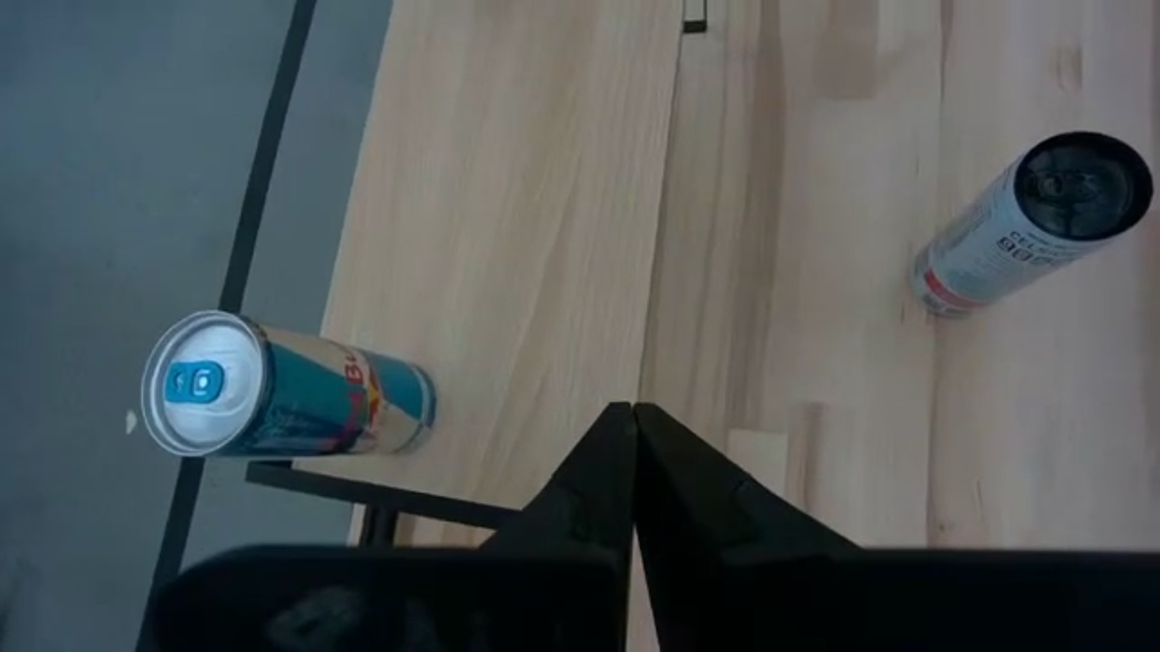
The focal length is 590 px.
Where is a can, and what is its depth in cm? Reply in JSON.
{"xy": [1064, 200], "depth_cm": 27.3}
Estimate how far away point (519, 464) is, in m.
0.310
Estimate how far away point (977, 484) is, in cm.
39.1
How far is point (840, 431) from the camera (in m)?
0.416
